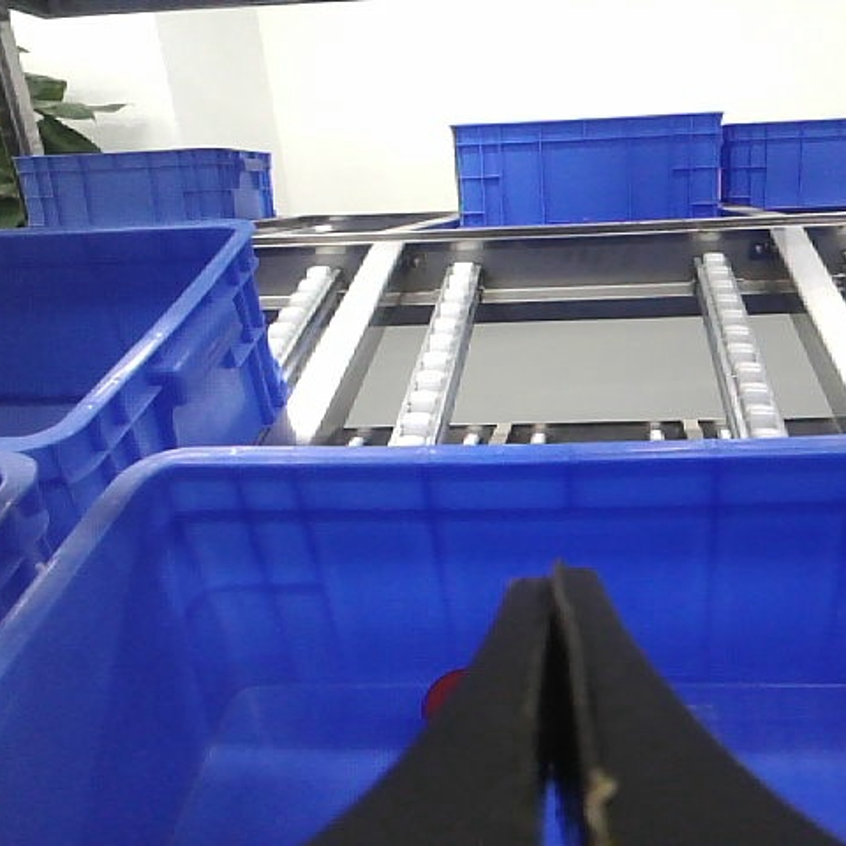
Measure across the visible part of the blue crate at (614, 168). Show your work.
Actual size ≈ 41.6 cm
Edges: (459, 177), (718, 164)
Size in pixels = √((718 − 459)² + (177 − 164)²) = 259 px
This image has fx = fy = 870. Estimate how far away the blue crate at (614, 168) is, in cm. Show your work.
Depth = focal length × actual size ÷ size in pixels = 870 × 41.6 ÷ 259 = 139.7 cm
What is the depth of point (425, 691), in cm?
49.4
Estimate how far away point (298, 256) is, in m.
1.071
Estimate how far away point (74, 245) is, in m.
0.719
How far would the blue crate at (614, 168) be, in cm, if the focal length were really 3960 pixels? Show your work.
Depth = focal length × actual size ÷ size in pixels = 3960 × 41.6 ÷ 259 = 636.0 cm
